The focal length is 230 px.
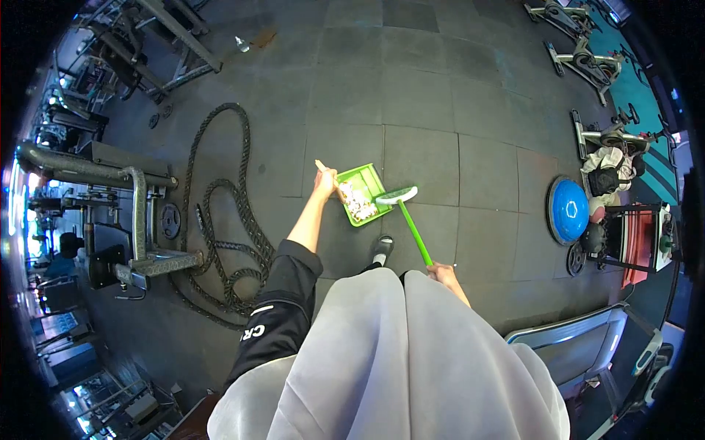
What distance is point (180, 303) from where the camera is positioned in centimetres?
153.0

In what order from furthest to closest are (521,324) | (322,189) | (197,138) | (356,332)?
1. (197,138)
2. (521,324)
3. (322,189)
4. (356,332)

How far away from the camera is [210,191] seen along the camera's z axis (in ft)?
4.446

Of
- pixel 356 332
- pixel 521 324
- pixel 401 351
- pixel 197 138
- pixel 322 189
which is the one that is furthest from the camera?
pixel 197 138

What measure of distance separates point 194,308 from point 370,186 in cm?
164.4

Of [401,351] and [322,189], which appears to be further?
[322,189]

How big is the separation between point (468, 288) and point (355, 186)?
3.077 feet

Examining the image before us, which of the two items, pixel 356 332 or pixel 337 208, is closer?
pixel 356 332

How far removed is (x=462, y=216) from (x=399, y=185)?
442 mm

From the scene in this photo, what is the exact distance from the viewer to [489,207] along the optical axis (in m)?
1.257

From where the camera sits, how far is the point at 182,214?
53.74 inches

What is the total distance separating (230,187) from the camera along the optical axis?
52.96 inches

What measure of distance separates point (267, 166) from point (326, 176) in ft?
3.312

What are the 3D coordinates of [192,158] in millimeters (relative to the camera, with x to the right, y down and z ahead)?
(-1211, -500, 1349)

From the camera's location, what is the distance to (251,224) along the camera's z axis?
4.386ft

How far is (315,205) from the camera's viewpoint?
0.494 m

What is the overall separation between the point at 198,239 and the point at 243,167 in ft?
1.999

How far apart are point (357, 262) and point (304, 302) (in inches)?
37.97

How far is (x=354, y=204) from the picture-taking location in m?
1.334

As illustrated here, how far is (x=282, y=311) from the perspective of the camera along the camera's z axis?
10.81 inches

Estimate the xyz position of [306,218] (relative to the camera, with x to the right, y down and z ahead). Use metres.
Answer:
(-0.094, -0.011, 0.460)

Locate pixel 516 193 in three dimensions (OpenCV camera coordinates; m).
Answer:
(1.122, -0.212, 1.243)
